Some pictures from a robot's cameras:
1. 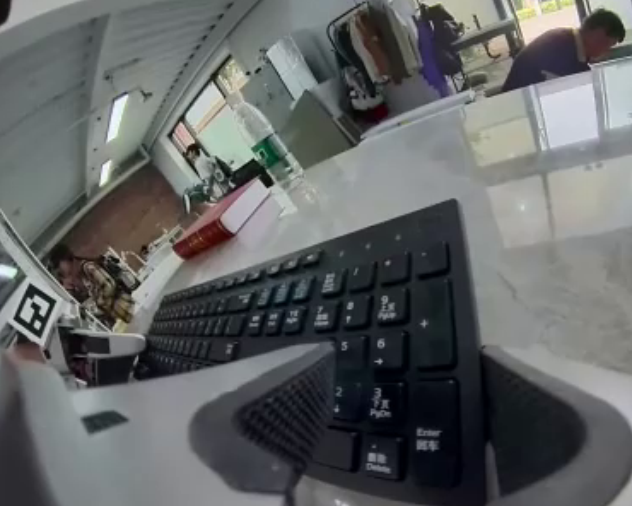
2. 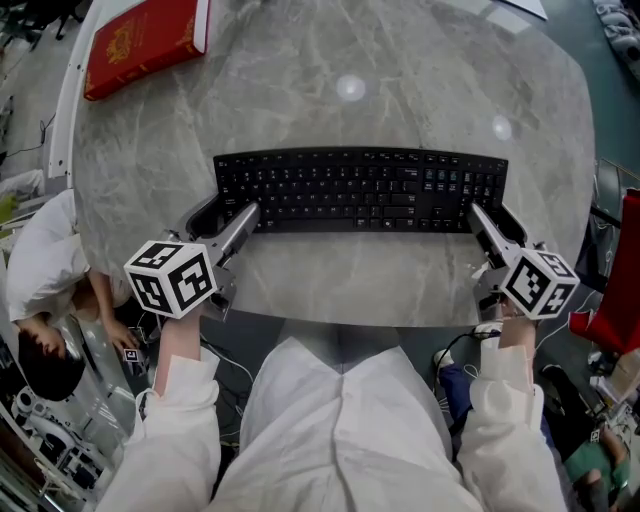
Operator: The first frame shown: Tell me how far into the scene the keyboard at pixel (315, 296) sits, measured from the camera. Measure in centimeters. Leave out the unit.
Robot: 13.8
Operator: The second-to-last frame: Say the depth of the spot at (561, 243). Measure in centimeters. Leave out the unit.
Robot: 10.0
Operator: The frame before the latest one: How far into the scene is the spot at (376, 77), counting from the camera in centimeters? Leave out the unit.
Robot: 215.1
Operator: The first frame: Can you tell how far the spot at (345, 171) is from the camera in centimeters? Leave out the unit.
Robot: 41.9
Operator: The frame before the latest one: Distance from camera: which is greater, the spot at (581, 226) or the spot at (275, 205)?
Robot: spot at (275, 205)
